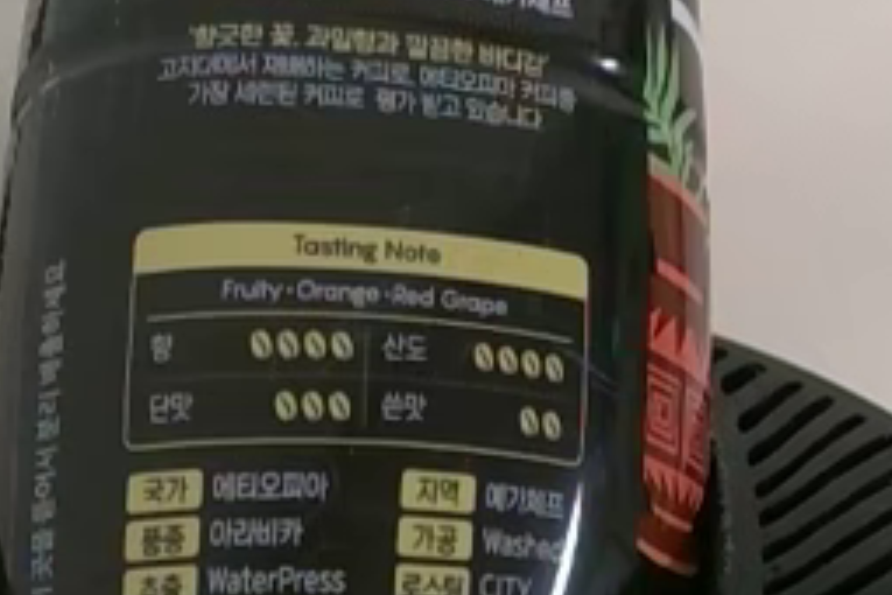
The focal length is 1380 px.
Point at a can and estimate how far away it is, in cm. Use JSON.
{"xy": [341, 460], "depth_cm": 8.9}
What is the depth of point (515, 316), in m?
0.093
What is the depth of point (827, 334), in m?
0.212
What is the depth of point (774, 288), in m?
0.214
